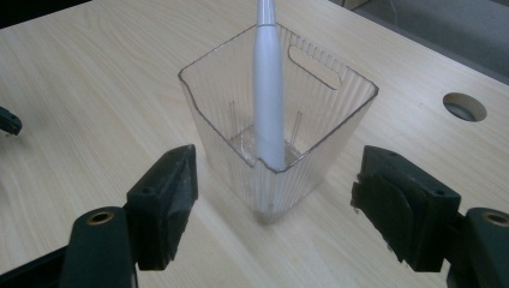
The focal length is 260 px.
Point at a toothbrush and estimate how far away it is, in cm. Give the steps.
Position in the image: (268, 84)
Edges: (254, 86), (283, 85)
Span in pixels = √((283 − 254)² + (86 − 85)²) = 29 px
Actual span ≈ 2.2 cm
Distance = focal length × actual span ÷ span in pixels = 260 × 2.2 ÷ 29 = 19.7 cm
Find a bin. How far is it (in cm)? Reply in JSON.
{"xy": [282, 129], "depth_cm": 20.4}
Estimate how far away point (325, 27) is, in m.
0.43
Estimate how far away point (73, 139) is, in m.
0.28
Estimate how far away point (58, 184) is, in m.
0.25
